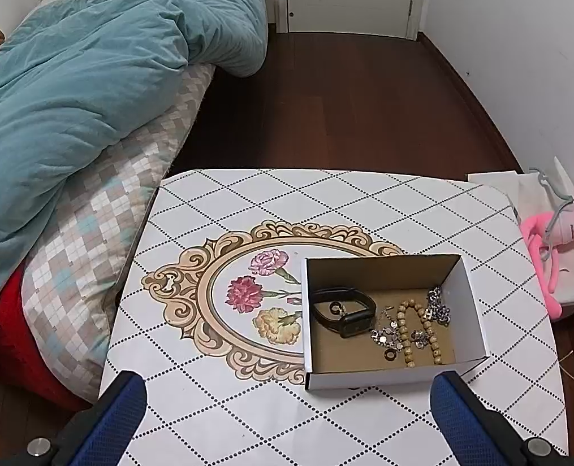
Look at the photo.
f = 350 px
Which one is more distant from the lens: the spot at pixel x=535, y=428 or the spot at pixel x=379, y=192?
(A) the spot at pixel x=379, y=192
(B) the spot at pixel x=535, y=428
A
In this picture, how far from the camera is the spot at pixel x=187, y=351?
(A) 24 inches
(B) 8 inches
(C) 5 inches
(D) 14 inches
D
If I'm looking through this camera, how far away is the spot at pixel x=343, y=120?
(A) 54 inches
(B) 108 inches
A
Give the depth of the spot at pixel x=383, y=3 relative to the camera.
(A) 40 inches
(B) 71 inches
B
In the actual world, the spot at pixel x=383, y=3 is how far from the spot at pixel x=187, y=351?
(A) 90 inches
(B) 152 inches
A
What's the distance to the spot at pixel x=369, y=351 from the camera position?
(A) 20 inches
(B) 14 inches
B
What's the depth of the spot at pixel x=369, y=194 in this frame?
(A) 34 inches
(B) 19 inches
(C) 11 inches
(D) 7 inches
B
